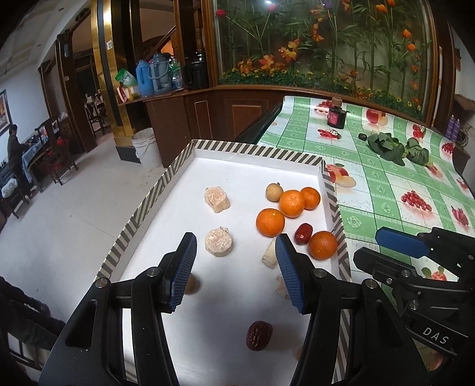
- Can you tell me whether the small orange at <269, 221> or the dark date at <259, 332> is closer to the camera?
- The dark date.
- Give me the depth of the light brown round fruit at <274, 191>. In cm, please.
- Roughly 23.0 cm.
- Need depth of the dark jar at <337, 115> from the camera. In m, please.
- Roughly 0.439 m.
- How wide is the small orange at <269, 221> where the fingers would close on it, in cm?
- Roughly 3.1 cm.
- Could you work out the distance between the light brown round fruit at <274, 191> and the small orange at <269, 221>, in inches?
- Roughly 2.1 in.
